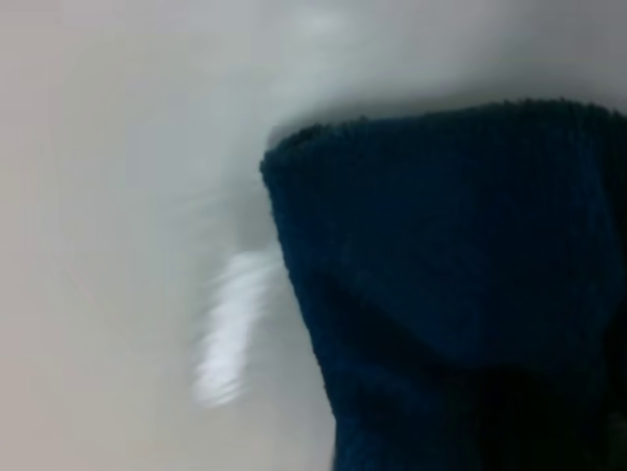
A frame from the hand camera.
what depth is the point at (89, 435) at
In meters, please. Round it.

0.12 m

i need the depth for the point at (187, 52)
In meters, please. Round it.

0.09 m

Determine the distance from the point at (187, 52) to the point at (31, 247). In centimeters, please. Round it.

4 cm

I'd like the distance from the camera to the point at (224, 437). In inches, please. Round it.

5 in

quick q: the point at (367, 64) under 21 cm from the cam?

yep

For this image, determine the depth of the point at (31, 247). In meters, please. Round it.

0.10 m

